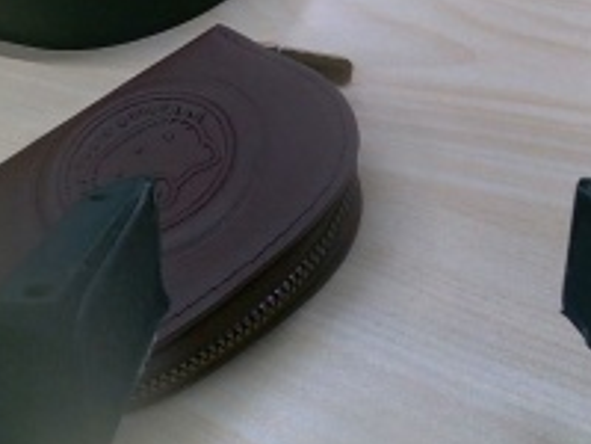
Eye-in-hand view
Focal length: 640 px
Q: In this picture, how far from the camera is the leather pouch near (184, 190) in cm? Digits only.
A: 16.1
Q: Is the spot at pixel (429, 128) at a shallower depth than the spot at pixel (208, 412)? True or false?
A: false
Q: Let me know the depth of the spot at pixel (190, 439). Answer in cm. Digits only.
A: 15.5
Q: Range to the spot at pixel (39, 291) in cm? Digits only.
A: 7.0
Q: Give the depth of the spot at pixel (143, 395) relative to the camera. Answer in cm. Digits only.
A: 15.5
